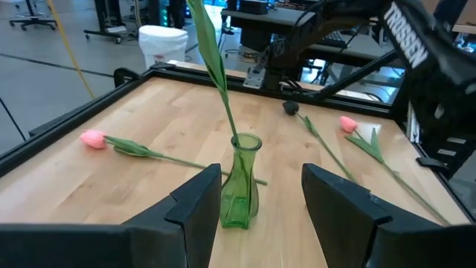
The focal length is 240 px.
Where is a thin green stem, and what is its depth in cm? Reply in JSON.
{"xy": [392, 172], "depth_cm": 47.7}
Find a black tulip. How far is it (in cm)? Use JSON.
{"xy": [291, 106], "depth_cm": 62.7}
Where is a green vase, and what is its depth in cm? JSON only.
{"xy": [240, 198], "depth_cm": 31.8}
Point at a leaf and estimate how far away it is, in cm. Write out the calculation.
Pixel: (355, 141)
Opposite edges: (349, 135), (382, 159)
Size in pixels = √((382 − 349)² + (159 − 135)²) = 41 px
Actual size ≈ 9.0 cm
Distance = focal length × actual size / size in pixels = 240 × 9.0 / 41 = 52.7 cm
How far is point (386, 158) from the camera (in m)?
0.516
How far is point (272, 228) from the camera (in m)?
0.337
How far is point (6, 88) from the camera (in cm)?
239.7
